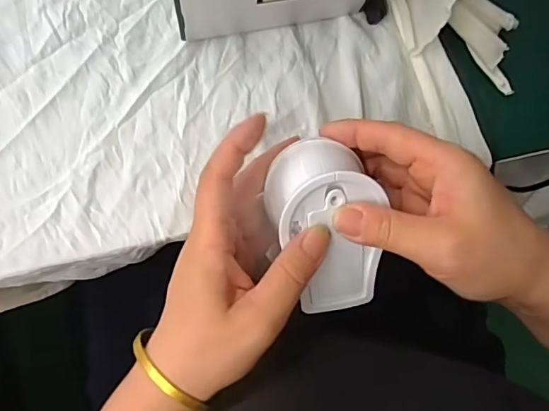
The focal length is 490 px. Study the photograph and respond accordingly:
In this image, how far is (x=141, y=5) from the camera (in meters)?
0.328

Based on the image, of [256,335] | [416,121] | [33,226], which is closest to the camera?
[256,335]

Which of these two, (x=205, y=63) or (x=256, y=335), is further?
(x=205, y=63)

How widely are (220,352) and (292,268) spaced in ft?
0.182

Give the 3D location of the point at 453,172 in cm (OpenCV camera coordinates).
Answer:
(9.2, -1.7, 25.0)

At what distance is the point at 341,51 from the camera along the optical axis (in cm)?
33.9

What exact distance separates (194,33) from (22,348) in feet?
2.764

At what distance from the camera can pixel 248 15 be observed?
1.086 feet

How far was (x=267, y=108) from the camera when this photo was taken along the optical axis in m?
0.331

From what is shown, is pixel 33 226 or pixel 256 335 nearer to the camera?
pixel 256 335

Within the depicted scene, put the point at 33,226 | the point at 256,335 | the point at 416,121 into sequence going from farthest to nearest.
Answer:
the point at 416,121 → the point at 33,226 → the point at 256,335

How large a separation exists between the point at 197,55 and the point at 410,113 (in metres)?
0.154

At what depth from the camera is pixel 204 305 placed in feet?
0.803

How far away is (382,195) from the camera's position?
264mm

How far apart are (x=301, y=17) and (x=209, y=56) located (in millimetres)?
71

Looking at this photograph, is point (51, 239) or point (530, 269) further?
point (51, 239)

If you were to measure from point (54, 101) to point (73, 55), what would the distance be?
33 mm

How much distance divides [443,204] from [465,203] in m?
0.013

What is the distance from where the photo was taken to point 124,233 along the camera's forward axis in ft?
1.047

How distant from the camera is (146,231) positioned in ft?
1.053

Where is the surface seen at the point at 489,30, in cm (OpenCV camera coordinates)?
(14.7, -11.9, 33.2)

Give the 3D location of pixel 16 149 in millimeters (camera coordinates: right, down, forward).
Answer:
(-166, -36, 314)

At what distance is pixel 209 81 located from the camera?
331mm
